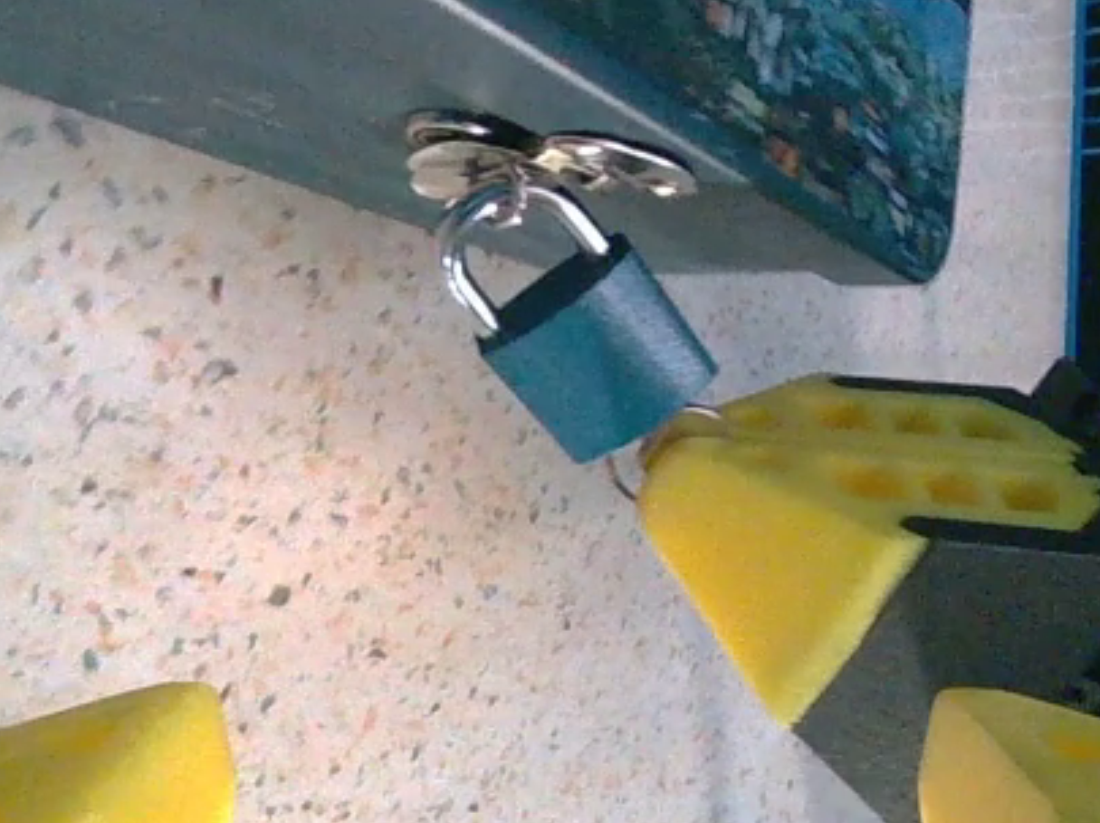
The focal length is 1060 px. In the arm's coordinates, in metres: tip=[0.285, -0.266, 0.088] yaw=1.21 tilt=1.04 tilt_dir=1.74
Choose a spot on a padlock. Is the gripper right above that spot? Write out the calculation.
Padlock: at (593, 343)
Where the gripper would land: (90, 609)
Offset right in the picture ≈ 0.037 m
Offset up in the picture ≈ 0.035 m
Picture right, in the arm's axes = (cos(yaw), sin(yaw)) = (cos(1.21), sin(1.21)) = (0.353, 0.936)
Picture up, in the arm's axes = (-sin(yaw), cos(yaw)) = (-0.936, 0.353)
Move = offset right · picture right + offset up · picture up = 0.037 · (0.353, 0.936) + 0.035 · (-0.936, 0.353) = (-0.020, 0.047) m
Target = tip + move = (0.285, -0.266) + (-0.020, 0.047) = (0.265, -0.219) m
Distance to move = √((-0.020)² + 0.047²) = 0.051 m
Lined up (within 0.02 m)? 0.051 ≥ 0.02, so no
